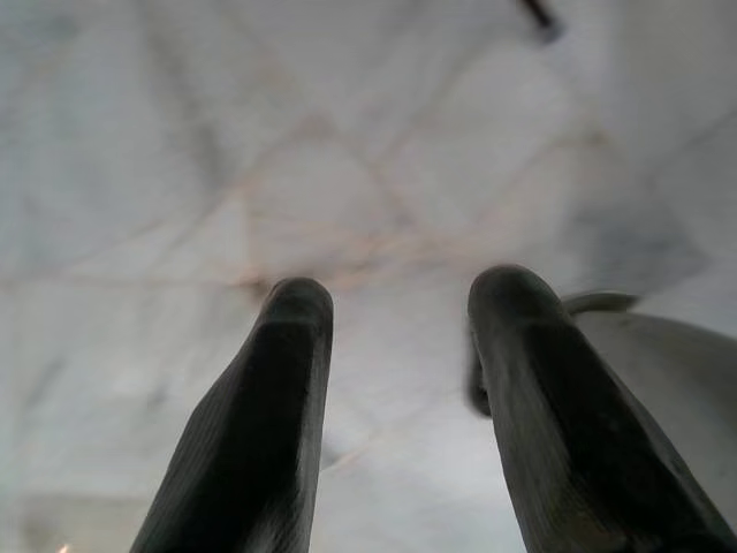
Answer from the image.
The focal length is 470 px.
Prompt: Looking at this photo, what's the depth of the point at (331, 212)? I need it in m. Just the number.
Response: 0.642

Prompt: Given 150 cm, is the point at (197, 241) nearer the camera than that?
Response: Yes

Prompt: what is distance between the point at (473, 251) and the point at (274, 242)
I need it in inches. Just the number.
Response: 10.8

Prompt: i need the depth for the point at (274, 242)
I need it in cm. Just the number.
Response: 64.6

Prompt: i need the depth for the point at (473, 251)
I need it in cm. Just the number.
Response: 64.2

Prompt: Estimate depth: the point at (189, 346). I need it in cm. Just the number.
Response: 66.3

